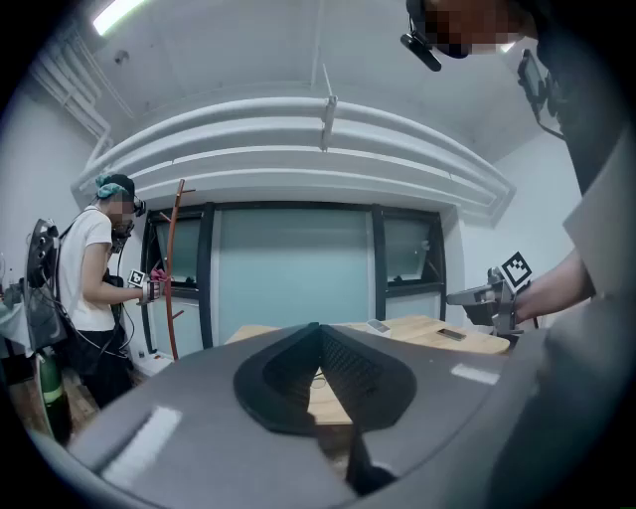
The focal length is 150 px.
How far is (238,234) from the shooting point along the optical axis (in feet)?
4.617

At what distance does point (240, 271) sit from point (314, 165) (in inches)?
47.41

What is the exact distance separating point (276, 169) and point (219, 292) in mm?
1303

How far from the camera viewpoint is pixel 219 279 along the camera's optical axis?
4.364ft

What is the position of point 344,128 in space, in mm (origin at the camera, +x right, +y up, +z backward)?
(183, 835, -840)

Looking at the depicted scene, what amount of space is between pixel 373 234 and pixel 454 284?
116.4 cm

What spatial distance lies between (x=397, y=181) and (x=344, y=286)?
3.876 feet

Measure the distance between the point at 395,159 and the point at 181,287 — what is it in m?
2.471

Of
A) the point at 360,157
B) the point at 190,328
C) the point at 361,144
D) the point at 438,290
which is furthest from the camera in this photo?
the point at 438,290

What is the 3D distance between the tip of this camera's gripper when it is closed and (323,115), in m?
1.045

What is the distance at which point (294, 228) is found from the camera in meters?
1.472

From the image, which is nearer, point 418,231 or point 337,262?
point 337,262

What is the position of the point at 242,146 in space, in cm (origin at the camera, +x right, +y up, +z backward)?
(-54.9, 77.3, -90.2)

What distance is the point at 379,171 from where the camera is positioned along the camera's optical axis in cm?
123.1

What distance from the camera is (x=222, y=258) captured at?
4.458 ft

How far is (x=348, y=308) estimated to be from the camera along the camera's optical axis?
1430mm

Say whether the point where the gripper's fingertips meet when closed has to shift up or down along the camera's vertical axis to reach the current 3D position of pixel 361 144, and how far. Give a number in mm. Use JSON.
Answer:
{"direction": "up", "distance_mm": 837}

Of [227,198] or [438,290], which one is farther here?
[438,290]

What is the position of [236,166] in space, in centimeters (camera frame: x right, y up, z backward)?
(-71.2, 74.3, -111.0)

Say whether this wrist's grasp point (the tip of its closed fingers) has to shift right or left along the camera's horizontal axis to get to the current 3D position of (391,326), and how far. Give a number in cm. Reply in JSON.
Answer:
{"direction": "right", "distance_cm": 51.0}

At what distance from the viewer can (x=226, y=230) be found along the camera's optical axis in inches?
54.99

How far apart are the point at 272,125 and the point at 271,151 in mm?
245

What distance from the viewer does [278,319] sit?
134.9 centimetres

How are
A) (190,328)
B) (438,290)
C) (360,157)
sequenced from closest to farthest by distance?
(360,157) → (190,328) → (438,290)

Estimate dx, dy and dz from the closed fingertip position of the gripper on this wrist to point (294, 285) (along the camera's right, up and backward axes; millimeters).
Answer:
(-227, -279, -1294)

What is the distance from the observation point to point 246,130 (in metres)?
0.783
